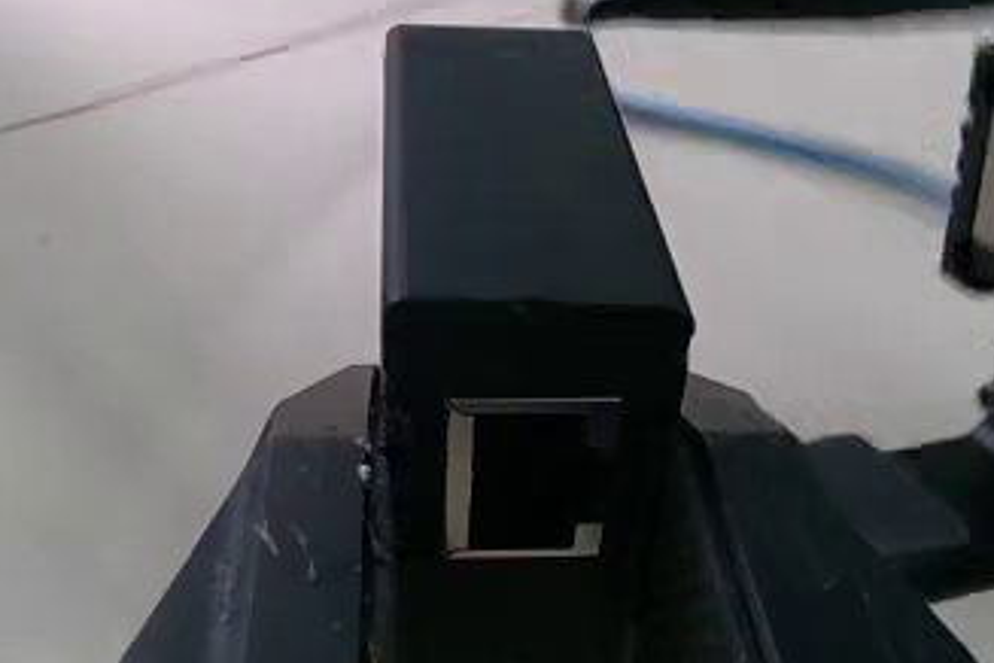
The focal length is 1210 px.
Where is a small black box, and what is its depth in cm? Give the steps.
Pixel: (539, 314)
Opposite edges: (381, 436), (666, 443)
Size in pixels = √((666 − 381)² + (443 − 436)²) = 285 px
Physical size ≈ 1.9 cm
Depth = focal length × physical size ÷ size in pixels = 1210 × 1.9 ÷ 285 = 8.1 cm
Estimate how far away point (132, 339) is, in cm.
21.4
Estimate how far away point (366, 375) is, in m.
0.090
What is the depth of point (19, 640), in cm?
16.5
